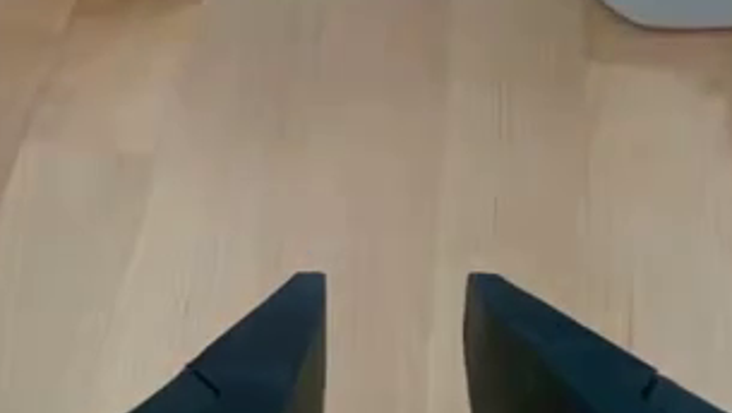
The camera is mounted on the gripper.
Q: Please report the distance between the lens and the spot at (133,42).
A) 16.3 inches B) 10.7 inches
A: B
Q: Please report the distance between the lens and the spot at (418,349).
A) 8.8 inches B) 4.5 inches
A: A
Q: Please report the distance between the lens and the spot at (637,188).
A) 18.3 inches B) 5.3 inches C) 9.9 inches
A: C
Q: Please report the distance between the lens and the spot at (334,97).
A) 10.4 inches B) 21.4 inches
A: A
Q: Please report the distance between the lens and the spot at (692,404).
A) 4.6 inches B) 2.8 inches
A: B
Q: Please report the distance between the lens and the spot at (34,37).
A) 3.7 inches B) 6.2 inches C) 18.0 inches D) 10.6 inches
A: D
